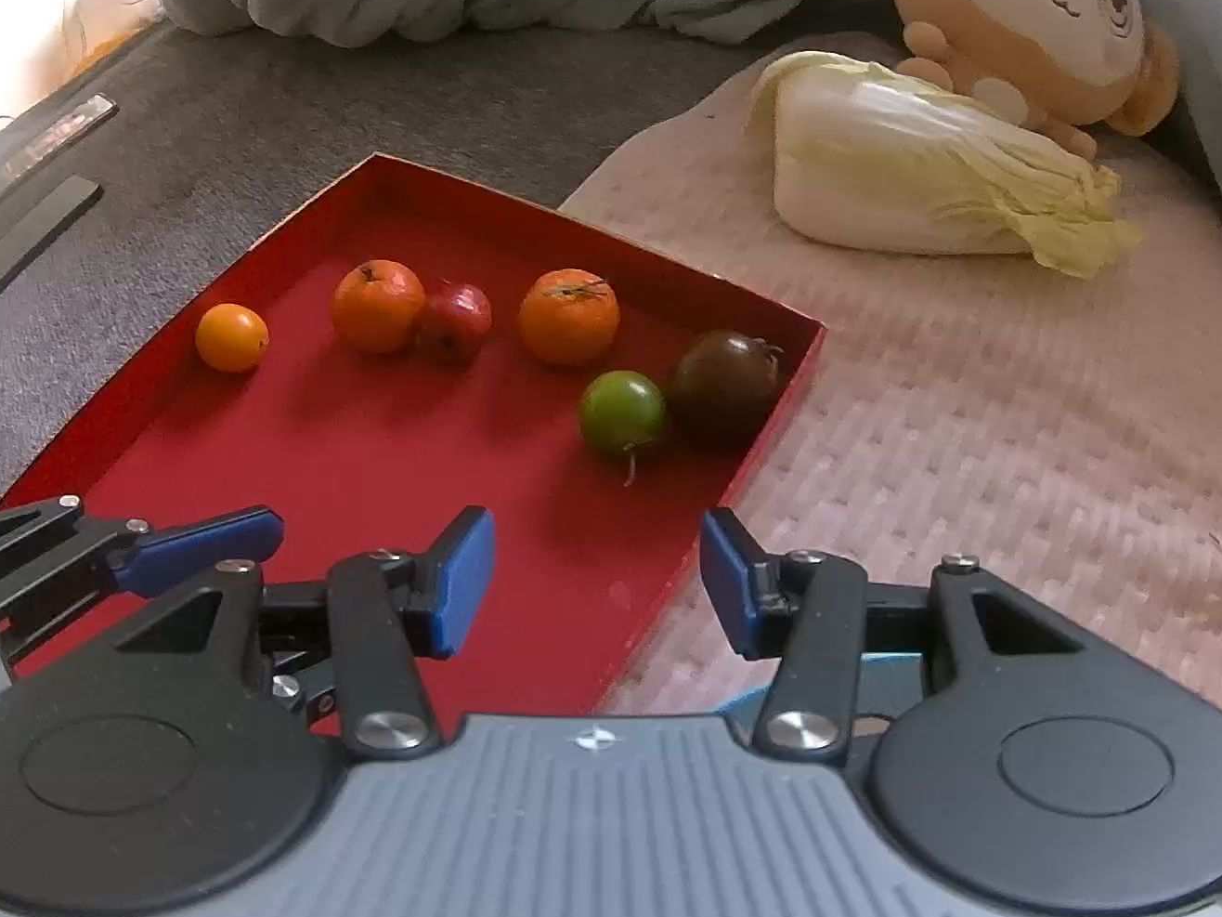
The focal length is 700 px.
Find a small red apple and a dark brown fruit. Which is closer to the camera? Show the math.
Small red apple: at (452, 330), depth ≈ 26.7 cm
Dark brown fruit: at (726, 380), depth ≈ 22.9 cm
Comparison: 22.9 < 26.7
Closer to the camera: dark brown fruit
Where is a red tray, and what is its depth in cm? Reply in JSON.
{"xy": [365, 451], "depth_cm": 25.9}
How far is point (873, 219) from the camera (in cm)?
28.6
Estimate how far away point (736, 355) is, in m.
0.230
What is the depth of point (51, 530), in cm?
15.0
